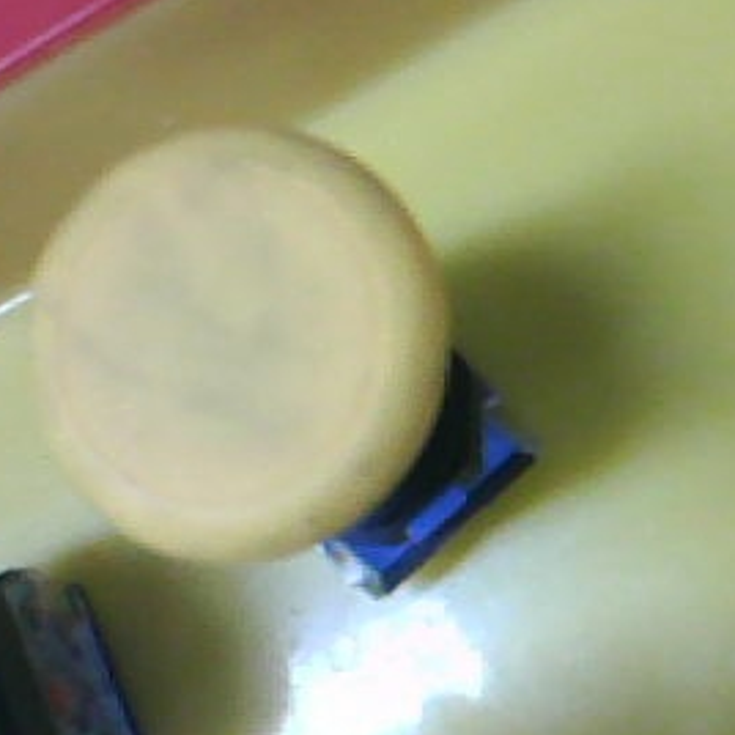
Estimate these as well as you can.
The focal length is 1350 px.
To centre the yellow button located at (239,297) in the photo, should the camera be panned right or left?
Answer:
left
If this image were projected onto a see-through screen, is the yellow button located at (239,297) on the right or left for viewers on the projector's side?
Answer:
left
